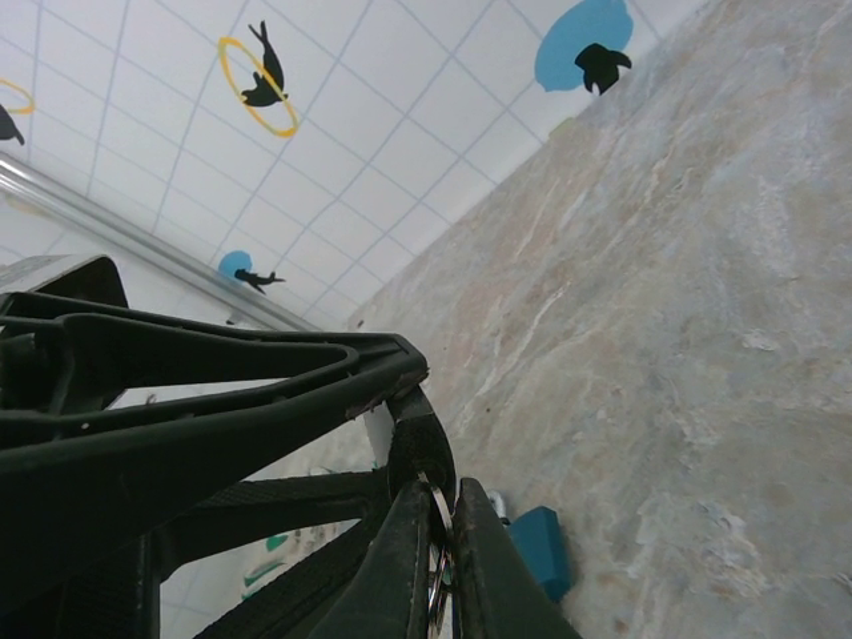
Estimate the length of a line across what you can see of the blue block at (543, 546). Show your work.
Real span ≈ 3.5 cm
Edges: (527, 513), (566, 592)
Span in pixels = √((566 - 527)² + (592 - 513)²) = 88 px
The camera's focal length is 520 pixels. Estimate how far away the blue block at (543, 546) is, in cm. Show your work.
Distance from the camera = focal length × real span / span in pixels = 520 × 3.5 / 88 = 20.7 cm
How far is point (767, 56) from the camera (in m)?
0.276
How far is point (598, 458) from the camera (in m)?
0.232
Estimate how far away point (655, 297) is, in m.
0.253
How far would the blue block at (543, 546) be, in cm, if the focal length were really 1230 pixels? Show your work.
Distance from the camera = focal length × real span / span in pixels = 1230 × 3.5 / 88 = 48.9 cm
